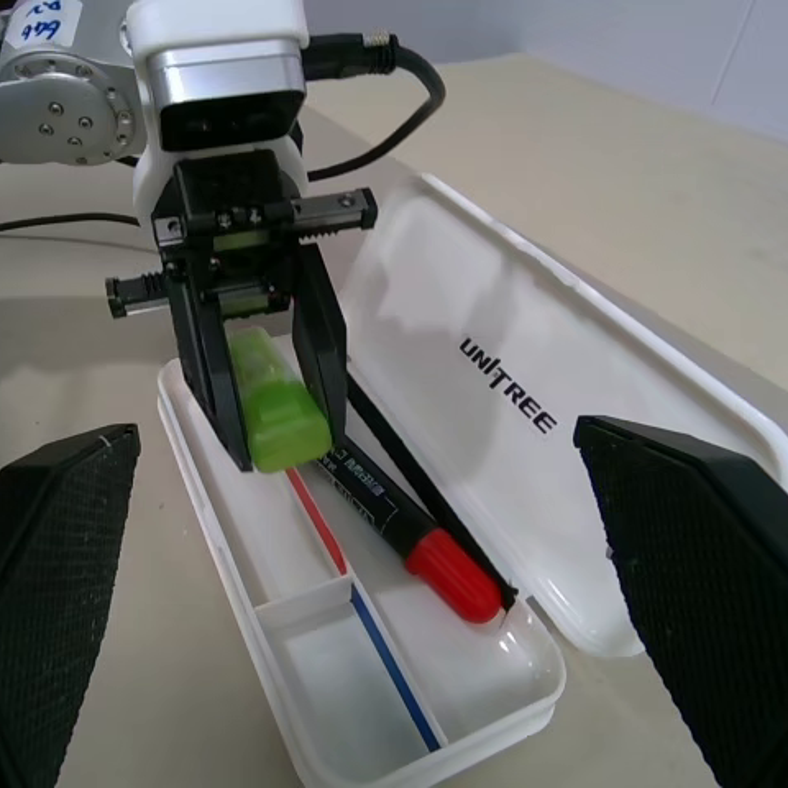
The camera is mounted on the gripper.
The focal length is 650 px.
What's the spatial distance between the red marker located at <424, 552> and the open pencil case? In cm, please. Answer in JSON. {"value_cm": 5.4}
Quick one: depth of the open pencil case? In cm, please. Answer in JSON. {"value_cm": 19.7}
How wide does the green marker located at <274, 411> measure? In cm, please. Answer in JSON. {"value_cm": 2.1}
